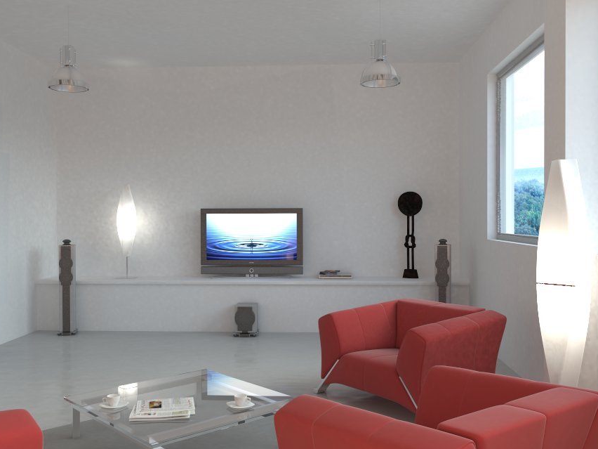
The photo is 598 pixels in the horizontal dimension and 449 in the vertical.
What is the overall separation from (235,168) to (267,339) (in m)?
2.42

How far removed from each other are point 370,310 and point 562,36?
8.18ft

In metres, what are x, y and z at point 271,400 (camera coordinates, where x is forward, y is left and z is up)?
(3.92, 0.17, -1.11)

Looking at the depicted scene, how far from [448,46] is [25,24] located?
4.79m

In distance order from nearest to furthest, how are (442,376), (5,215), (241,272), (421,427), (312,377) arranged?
(421,427)
(442,376)
(312,377)
(5,215)
(241,272)

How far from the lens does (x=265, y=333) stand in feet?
25.5

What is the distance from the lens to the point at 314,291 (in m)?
7.83

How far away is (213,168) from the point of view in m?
8.48

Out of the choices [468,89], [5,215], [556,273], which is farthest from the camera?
[468,89]

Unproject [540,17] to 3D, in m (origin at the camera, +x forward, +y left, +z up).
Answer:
(5.11, -1.97, 1.69)

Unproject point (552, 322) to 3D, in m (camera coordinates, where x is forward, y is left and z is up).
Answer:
(3.65, -1.48, -0.57)

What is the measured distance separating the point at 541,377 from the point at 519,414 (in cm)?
313

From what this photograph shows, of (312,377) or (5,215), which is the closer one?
(312,377)

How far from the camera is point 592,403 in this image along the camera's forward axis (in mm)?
2449

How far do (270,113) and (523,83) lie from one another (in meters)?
3.55

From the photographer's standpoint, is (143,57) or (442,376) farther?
(143,57)

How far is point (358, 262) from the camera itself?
8400mm

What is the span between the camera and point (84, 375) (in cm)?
571

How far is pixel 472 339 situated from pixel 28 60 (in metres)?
6.40

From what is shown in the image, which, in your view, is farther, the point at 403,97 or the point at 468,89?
the point at 403,97

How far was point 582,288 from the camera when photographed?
3.61 m

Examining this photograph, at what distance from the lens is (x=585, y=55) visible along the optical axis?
159 inches

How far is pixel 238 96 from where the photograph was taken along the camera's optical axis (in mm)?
8457
